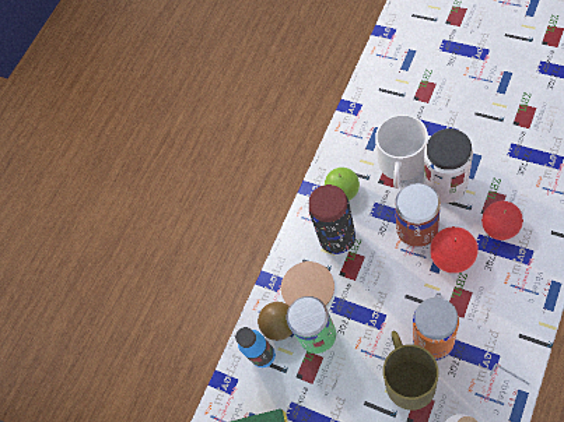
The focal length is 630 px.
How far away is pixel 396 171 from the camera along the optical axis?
1100mm

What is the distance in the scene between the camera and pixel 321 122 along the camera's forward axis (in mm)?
2369

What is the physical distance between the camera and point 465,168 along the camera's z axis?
1030 mm

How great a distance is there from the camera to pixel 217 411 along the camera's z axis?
104.5 centimetres

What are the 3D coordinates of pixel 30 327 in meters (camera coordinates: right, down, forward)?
(-0.887, 0.413, 2.224)

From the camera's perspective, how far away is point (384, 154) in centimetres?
111.2

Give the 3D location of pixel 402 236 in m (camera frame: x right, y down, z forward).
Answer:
(0.211, 0.046, 1.092)

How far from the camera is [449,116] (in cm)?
120.9

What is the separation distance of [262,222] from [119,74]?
3.128 feet

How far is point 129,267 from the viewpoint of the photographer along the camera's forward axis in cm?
225.3

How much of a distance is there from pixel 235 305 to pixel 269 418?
44.55 inches

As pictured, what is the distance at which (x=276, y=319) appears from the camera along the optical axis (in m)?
1.028

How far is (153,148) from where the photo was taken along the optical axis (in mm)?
2461

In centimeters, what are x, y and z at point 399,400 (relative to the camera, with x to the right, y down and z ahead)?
(17.8, 28.7, 92.7)
